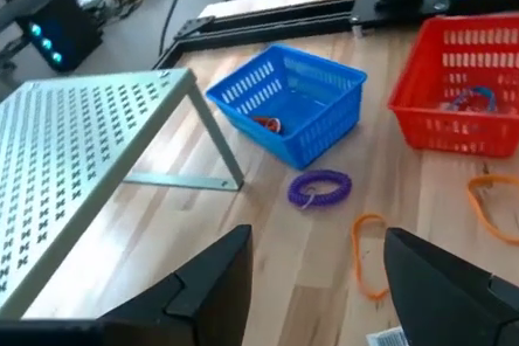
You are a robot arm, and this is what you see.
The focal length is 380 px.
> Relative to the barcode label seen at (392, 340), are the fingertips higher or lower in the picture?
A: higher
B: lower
A
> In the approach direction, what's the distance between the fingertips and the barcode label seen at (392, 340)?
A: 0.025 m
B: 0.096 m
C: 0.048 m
B
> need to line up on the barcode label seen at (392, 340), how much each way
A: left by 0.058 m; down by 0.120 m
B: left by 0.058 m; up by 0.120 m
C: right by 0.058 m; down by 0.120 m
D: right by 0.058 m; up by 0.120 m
C
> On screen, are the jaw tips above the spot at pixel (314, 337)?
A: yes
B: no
A
